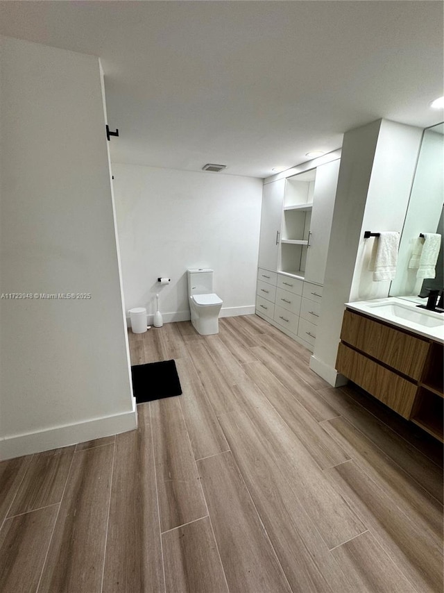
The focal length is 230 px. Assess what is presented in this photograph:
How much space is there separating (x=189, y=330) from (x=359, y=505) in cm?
251

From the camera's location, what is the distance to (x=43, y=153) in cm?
115

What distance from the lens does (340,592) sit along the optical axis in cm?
94

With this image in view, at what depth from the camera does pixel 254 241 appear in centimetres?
379

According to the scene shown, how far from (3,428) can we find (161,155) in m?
2.72

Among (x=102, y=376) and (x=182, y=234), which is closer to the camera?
(x=102, y=376)

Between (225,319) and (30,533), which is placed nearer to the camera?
(30,533)

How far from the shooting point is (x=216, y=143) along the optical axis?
7.16ft

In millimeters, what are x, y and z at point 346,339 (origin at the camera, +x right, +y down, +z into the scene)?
(1051, 366, 1953)

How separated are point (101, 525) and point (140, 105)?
2.46 m

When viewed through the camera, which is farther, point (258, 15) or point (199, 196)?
point (199, 196)

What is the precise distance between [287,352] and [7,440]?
8.33ft

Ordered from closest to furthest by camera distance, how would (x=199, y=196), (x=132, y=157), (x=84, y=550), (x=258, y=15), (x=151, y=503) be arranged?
(x=258, y=15) < (x=84, y=550) < (x=151, y=503) < (x=132, y=157) < (x=199, y=196)

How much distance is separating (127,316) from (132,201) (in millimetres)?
1596

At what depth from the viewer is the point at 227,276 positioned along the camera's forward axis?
12.4 ft

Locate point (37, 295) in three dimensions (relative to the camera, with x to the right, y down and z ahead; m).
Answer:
(-1.02, -0.01, 1.28)

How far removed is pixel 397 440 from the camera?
1652mm

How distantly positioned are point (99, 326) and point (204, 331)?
1867mm

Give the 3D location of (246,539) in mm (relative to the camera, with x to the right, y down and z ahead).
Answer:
(117, 1149, 1097)

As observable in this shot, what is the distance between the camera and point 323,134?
76.1 inches

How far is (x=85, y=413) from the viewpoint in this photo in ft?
5.06

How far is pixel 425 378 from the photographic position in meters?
1.46

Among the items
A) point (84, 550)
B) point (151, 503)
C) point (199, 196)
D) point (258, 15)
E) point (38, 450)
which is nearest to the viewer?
point (258, 15)
